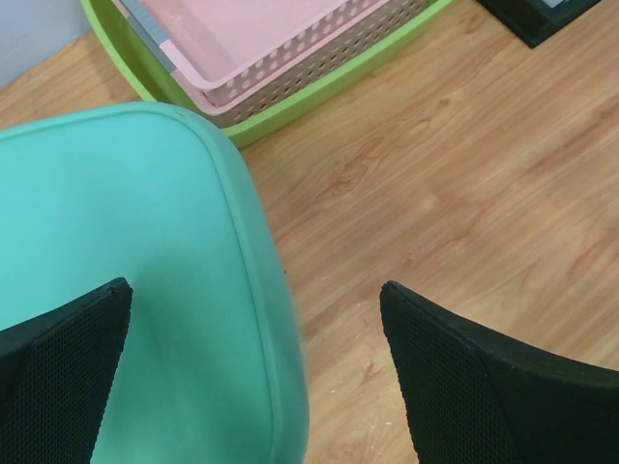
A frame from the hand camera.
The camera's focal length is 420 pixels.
Query: After spinning the image a full circle, would the green tray @ (144, 72) lie left or right of centre?
Result: left
Query: If the camera wanted to lean toward the green tray @ (144, 72), which way would it lean, right or left?
Result: left
